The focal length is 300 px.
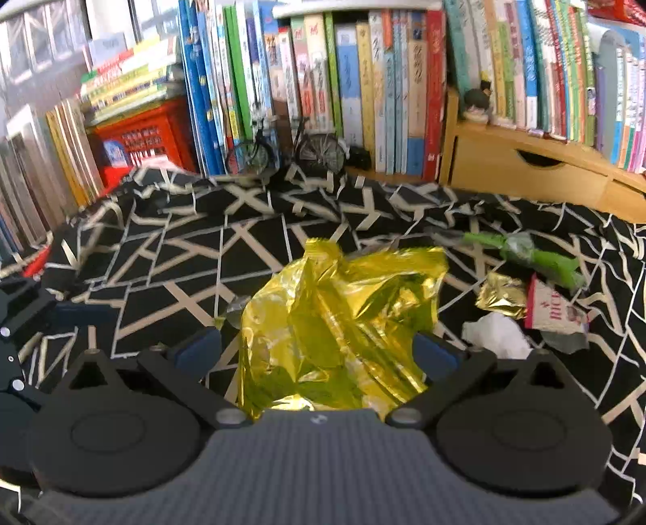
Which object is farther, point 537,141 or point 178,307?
point 537,141

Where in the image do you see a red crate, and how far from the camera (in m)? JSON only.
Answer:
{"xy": [141, 133], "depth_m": 0.392}

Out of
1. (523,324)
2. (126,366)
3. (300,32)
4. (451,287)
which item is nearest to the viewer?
(126,366)

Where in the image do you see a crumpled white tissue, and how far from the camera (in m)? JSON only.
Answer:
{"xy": [497, 335], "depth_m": 0.186}

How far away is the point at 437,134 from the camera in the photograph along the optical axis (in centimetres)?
32.5

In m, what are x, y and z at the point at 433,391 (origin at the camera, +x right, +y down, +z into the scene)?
(0.027, 0.032, 0.064)

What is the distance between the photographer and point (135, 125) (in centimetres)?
38.1

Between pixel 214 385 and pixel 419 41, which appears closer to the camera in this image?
pixel 214 385

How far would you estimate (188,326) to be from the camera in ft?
0.787

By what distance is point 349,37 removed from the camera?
31.0 centimetres

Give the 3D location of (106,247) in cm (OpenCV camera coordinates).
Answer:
(-28.2, -1.3, 32.7)

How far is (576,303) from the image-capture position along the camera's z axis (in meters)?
0.213

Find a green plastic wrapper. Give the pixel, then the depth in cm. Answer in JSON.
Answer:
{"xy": [533, 255], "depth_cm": 23.3}

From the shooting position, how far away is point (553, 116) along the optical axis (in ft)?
0.952

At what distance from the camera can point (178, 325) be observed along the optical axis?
9.49 inches

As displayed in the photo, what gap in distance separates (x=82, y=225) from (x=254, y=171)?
0.817ft

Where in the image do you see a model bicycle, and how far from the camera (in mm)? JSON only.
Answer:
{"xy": [321, 152], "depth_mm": 385}

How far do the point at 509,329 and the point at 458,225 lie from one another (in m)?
0.147

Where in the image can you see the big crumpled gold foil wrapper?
(339, 323)

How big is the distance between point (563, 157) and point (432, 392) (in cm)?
38.2

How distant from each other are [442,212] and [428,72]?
0.170 meters

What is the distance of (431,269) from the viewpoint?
0.150m

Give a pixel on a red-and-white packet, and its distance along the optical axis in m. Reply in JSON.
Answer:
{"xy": [553, 311], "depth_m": 0.187}
